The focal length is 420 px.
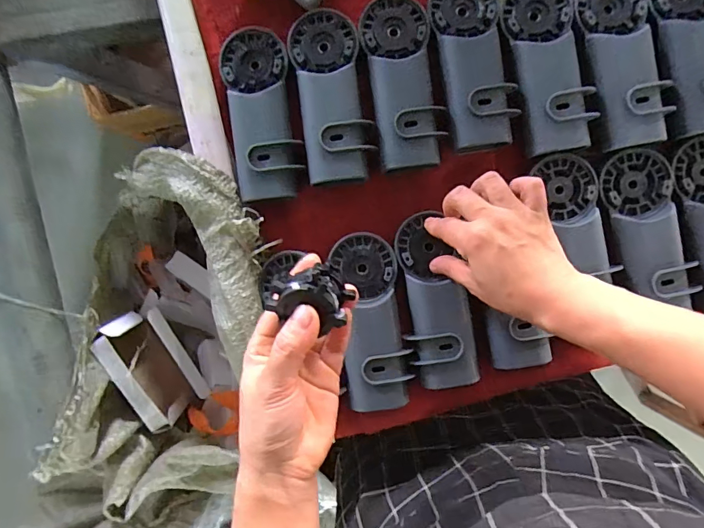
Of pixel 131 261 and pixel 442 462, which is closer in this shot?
pixel 442 462

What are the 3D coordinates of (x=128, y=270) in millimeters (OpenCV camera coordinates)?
(-330, 10, 630)

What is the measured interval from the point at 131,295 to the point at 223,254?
1.027ft

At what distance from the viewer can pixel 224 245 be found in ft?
1.31

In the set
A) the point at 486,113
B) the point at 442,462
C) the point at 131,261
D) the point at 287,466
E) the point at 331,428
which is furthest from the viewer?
the point at 131,261

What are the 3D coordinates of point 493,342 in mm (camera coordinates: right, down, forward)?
(132, 73, 393)

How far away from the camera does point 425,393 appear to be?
1.337 feet

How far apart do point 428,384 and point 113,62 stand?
59.2cm

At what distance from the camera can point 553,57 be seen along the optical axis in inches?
15.00

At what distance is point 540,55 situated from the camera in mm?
383

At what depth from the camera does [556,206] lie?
40.4cm

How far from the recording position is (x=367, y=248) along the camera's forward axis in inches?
15.97

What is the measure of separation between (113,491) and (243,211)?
382mm

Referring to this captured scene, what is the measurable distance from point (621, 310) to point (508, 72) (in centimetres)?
23.7

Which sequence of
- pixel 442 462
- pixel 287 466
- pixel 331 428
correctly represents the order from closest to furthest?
pixel 287 466 → pixel 331 428 → pixel 442 462

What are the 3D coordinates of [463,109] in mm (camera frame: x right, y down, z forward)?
(101, -139, 382)

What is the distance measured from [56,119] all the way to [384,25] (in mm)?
1113

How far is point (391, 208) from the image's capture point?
415 mm

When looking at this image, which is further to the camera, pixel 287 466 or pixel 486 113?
pixel 486 113

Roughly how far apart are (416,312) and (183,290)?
14.56 inches

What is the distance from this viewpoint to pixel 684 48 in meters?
0.38

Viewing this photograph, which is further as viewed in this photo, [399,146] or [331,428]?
[399,146]

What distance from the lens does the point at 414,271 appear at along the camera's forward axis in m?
0.40
